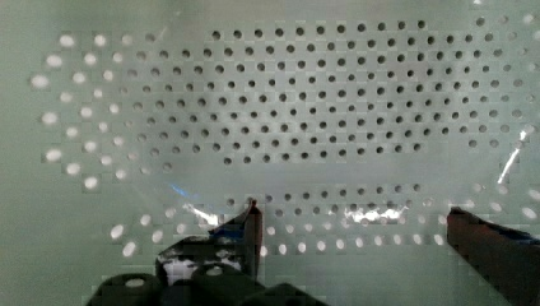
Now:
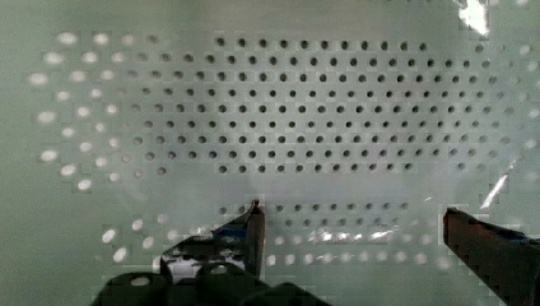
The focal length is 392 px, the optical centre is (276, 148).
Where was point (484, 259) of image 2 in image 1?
on the gripper
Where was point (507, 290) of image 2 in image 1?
on the gripper
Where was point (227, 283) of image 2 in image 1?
on the gripper
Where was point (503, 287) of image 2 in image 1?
on the gripper
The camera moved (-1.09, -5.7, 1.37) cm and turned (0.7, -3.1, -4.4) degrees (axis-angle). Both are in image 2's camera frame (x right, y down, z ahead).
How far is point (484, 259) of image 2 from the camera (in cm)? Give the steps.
In image 1: it moves with the camera, so can't triangulate
Depth ≈ 14.1 cm
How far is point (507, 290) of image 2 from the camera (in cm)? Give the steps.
In image 1: it moves with the camera, so can't triangulate
Depth ≈ 12.6 cm
